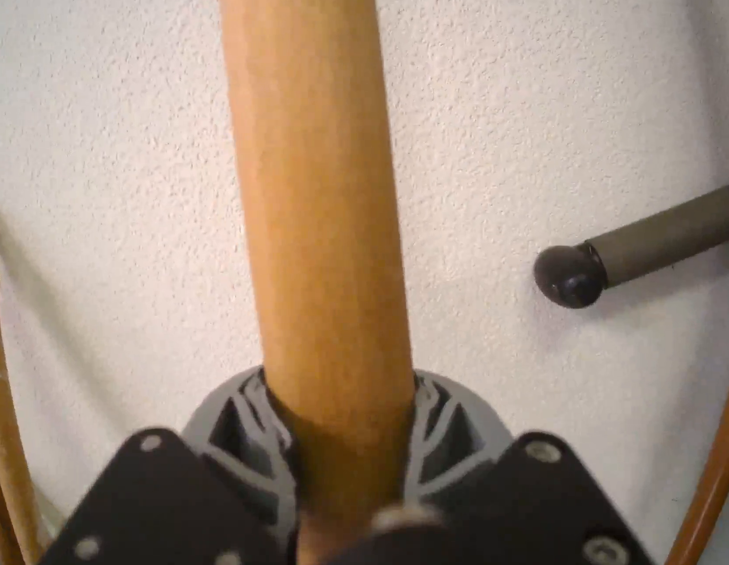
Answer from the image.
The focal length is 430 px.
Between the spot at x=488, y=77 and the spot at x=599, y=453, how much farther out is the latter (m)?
0.078
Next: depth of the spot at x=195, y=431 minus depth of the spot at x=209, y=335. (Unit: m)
-0.243
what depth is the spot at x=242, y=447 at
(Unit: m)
0.091
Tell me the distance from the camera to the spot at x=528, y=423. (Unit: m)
0.336
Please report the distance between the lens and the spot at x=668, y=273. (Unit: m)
0.296
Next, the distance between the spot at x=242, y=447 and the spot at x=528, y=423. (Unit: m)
0.300
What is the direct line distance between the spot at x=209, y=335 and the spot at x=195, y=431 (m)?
0.258
